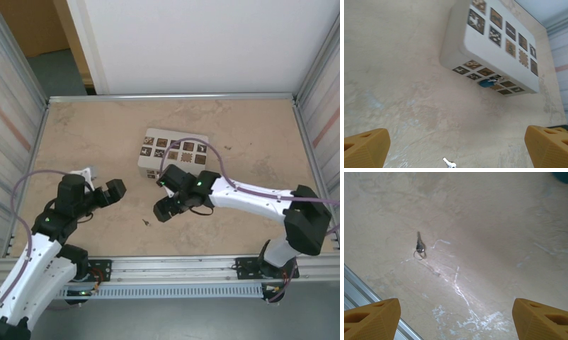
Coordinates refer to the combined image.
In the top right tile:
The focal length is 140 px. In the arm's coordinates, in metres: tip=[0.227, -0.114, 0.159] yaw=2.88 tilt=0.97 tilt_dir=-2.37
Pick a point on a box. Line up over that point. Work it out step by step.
Box: at (498, 49)
Spot straight below the gripper: (397, 130)
Error right in the image ~ 0.143 m
Error up in the image ~ 0.151 m
Image right, in the arm's axes = (cos(yaw), sin(yaw)) = (cos(2.88), sin(2.88)) = (-0.966, 0.259)
Image up, in the arm's axes = (-sin(yaw), cos(yaw)) = (-0.259, -0.966)
Move = error right * image right + error up * image up = 0.143 * (-0.966, 0.259) + 0.151 * (-0.259, -0.966) = (-0.177, -0.109) m
Target = tip + move = (0.227, -0.114) + (-0.177, -0.109) = (0.050, -0.223) m
Length of the move = sqrt((-0.177)**2 + (-0.109)**2) = 0.208 m
Lined up to begin with (within 0.02 m)? 0.208 >= 0.02, so no
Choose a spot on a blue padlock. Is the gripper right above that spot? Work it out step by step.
Blue padlock: at (485, 83)
Spot straight below the gripper: (397, 130)
Error right in the image ~ 0.171 m
Error up in the image ~ 0.103 m
Image right, in the arm's axes = (cos(yaw), sin(yaw)) = (cos(2.88), sin(2.88)) = (-0.966, 0.259)
Image up, in the arm's axes = (-sin(yaw), cos(yaw)) = (-0.259, -0.966)
Move = error right * image right + error up * image up = 0.171 * (-0.966, 0.259) + 0.103 * (-0.259, -0.966) = (-0.192, -0.055) m
Target = tip + move = (0.227, -0.114) + (-0.192, -0.055) = (0.035, -0.169) m
Length of the move = sqrt((-0.192)**2 + (-0.055)**2) = 0.200 m
Lined up (within 0.02 m)? 0.200 >= 0.02, so no
